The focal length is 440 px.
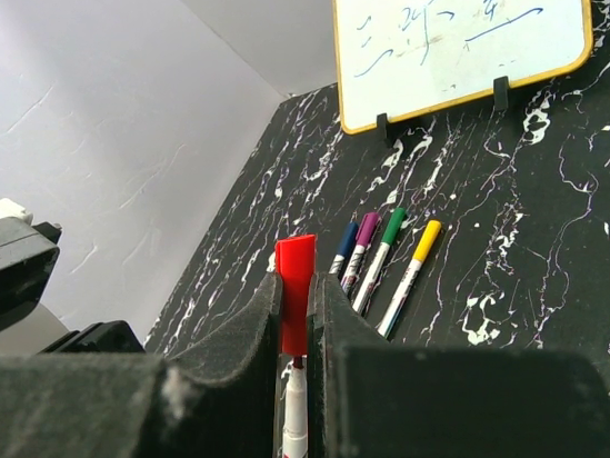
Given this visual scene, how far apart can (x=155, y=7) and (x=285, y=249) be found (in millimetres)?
781

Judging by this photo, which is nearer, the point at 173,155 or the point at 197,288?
the point at 197,288

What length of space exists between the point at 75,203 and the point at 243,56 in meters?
0.414

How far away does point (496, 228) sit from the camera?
360mm

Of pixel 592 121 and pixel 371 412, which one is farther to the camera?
pixel 592 121

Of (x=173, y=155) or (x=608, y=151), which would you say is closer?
(x=608, y=151)

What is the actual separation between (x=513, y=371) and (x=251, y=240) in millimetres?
636

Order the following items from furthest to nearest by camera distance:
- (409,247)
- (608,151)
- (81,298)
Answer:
(81,298) → (409,247) → (608,151)

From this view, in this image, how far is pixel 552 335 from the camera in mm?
283

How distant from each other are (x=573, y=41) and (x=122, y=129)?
0.656m

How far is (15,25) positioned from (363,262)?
0.621 metres

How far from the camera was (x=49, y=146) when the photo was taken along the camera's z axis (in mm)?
682

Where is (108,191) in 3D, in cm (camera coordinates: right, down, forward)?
(-32.3, -6.1, 73.2)

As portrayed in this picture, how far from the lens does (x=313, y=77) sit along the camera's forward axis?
2.657ft

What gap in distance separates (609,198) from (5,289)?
36.3 centimetres

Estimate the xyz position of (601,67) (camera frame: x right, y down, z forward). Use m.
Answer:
(0.263, -0.143, 0.372)

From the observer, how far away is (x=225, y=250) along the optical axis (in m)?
0.705

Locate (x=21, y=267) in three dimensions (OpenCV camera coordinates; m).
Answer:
(-0.106, 0.014, 0.167)

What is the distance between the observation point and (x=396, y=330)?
0.378 m

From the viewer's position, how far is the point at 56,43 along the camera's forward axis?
685 millimetres

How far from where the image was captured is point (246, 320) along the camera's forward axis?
98 millimetres

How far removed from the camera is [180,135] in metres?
0.800

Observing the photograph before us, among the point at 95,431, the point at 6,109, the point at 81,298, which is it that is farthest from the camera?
the point at 81,298
